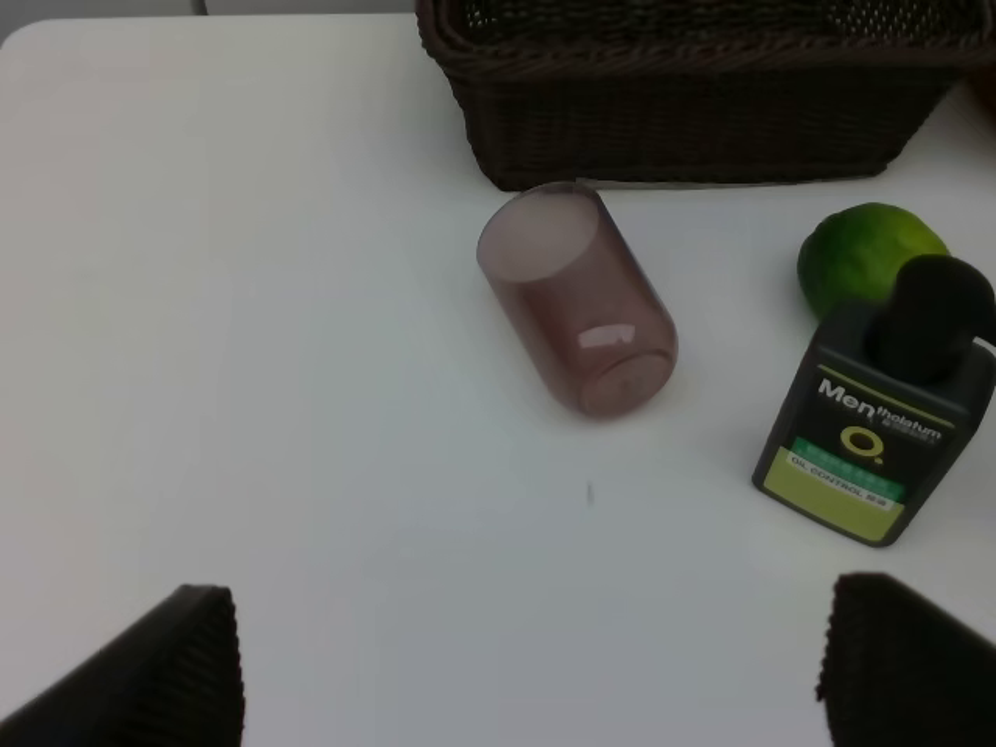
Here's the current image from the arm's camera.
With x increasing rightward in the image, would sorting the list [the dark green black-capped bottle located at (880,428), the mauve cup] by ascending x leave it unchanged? no
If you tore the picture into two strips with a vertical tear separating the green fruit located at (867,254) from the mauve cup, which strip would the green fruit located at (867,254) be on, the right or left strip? right
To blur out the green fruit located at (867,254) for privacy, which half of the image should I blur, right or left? right
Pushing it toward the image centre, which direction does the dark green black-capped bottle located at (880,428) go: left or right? left
